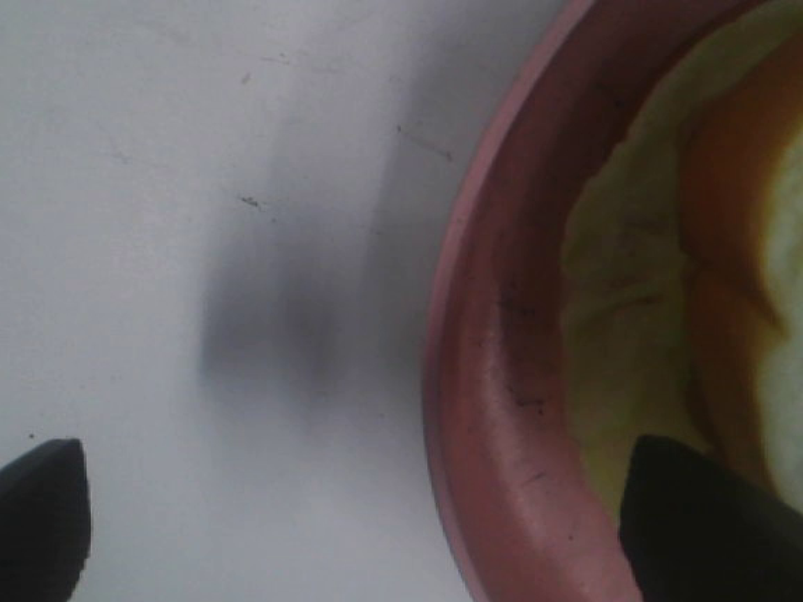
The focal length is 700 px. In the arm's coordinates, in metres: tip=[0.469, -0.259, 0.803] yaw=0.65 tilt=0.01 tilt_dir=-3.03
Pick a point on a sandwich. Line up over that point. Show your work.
Sandwich: at (691, 267)
Going straight down, the gripper lands at: (354, 367)
Gap right in the picture: about 0.058 m
Gap up in the picture: about 0.036 m
Picture right, in the arm's axes = (cos(yaw), sin(yaw)) = (cos(0.65), sin(0.65)) = (0.796, 0.605)
Picture up, in the arm's axes = (-sin(yaw), cos(yaw)) = (-0.605, 0.796)
Move = gap right * picture right + gap up * picture up = 0.058 * (0.796, 0.605) + 0.036 * (-0.605, 0.796) = (0.024, 0.064) m
Goal = tip + move = (0.469, -0.259) + (0.024, 0.064) = (0.493, -0.195) m
Length of the move = sqrt(0.024^2 + 0.064^2) = 0.068 m
Already lined up (within 0.02 m)? 0.068 >= 0.02, so no
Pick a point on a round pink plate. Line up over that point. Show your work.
Round pink plate: at (482, 379)
Going straight down, the gripper lands at: (354, 367)
Gap right in the picture: about 0.029 m
Gap up in the picture: about 0.003 m
Picture right, in the arm's axes = (cos(yaw), sin(yaw)) = (cos(0.65), sin(0.65)) = (0.796, 0.605)
Picture up, in the arm's axes = (-sin(yaw), cos(yaw)) = (-0.605, 0.796)
Move = gap right * picture right + gap up * picture up = 0.029 * (0.796, 0.605) + 0.003 * (-0.605, 0.796) = (0.021, 0.020) m
Goal = tip + move = (0.469, -0.259) + (0.021, 0.020) = (0.490, -0.239) m
Length of the move = sqrt(0.021^2 + 0.020^2) = 0.029 m
Already lined up (within 0.02 m)? 0.029 >= 0.02, so no
